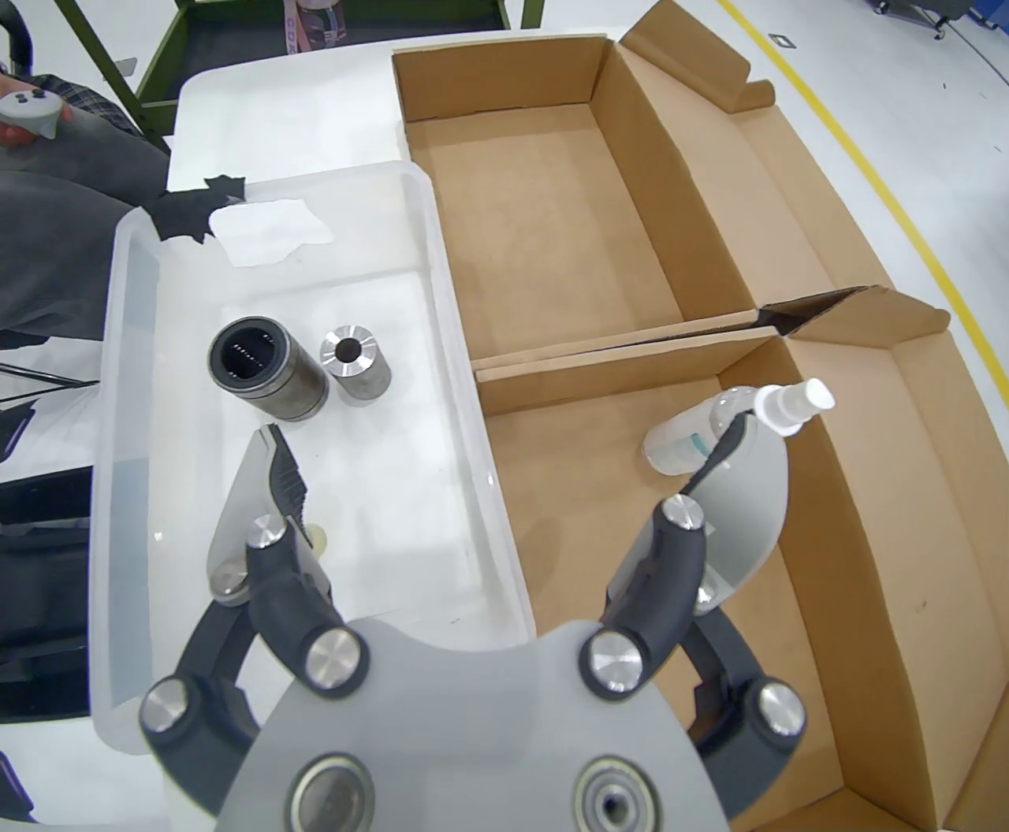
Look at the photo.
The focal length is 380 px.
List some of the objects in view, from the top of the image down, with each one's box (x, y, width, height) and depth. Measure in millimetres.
- brown cardboard box: [394, 0, 615, 832]; 348 mm
- green metal cart: [54, 0, 490, 147]; 694 mm
- translucent plastic bin: [89, 162, 445, 591]; 275 mm
- white paper piece: [210, 199, 124, 68]; 259 mm
- silver metal cylinder: [208, 317, 120, 104]; 263 mm
- silver metal cylinder: [320, 325, 72, 75]; 262 mm
- white spray bottle: [642, 378, 193, 97]; 232 mm

